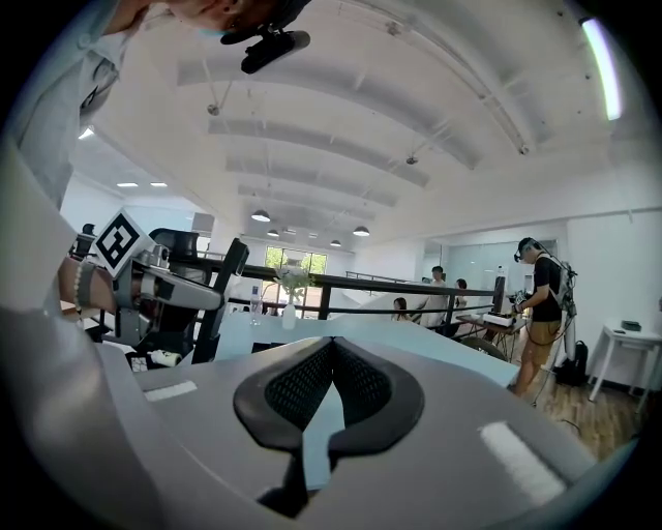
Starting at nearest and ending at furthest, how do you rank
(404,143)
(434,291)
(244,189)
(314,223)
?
1. (434,291)
2. (404,143)
3. (244,189)
4. (314,223)

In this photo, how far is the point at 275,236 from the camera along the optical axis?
6630 millimetres

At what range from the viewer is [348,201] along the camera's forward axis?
511.3 cm

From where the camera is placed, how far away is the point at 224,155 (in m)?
3.299

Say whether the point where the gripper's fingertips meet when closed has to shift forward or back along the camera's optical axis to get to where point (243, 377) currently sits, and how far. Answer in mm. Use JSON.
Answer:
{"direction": "back", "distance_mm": 58}

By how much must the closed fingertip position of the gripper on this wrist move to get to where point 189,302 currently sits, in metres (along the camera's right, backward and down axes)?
(-0.163, -0.038, -0.003)

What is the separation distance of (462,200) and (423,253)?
1739mm

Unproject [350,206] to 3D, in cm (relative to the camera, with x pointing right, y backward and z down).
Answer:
(63.7, -541.5, -194.7)

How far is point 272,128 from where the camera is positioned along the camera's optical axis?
2656 mm

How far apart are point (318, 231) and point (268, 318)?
6.392m

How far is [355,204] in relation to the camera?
17.146 ft

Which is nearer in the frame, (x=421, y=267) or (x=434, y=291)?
(x=434, y=291)

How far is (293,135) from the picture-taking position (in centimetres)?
279.3

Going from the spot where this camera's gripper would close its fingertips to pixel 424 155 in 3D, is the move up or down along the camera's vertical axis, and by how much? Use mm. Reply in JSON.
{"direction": "up", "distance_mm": 2278}

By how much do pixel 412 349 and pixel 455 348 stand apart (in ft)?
0.832

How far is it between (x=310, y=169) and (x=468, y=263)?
5169mm

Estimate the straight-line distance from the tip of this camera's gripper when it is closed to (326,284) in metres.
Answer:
0.917

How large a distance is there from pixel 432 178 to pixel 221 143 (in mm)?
5369

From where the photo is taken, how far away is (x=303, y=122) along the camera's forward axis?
2.498 m

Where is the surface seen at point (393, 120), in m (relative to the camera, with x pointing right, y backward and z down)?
(1.009, -1.958, -2.311)

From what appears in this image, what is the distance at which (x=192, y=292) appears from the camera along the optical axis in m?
0.146

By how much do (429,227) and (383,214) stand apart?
7.406 feet

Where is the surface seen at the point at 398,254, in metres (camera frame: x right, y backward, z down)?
(2.081, -4.669, -0.204)

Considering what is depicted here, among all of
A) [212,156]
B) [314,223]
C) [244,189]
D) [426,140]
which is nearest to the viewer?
[426,140]

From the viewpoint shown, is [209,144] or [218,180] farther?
[218,180]

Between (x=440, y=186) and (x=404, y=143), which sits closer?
(x=404, y=143)

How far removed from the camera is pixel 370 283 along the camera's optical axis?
111.5 cm
